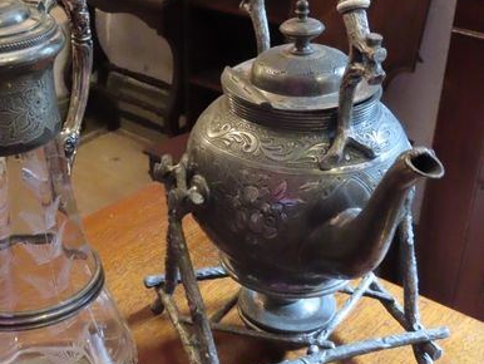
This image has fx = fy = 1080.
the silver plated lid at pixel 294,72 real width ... 7.3 centimetres
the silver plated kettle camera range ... 62.0 centimetres
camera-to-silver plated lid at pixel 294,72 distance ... 62.7 centimetres
